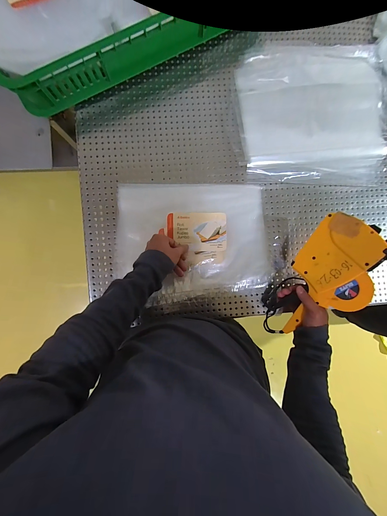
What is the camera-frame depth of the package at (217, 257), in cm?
49.7
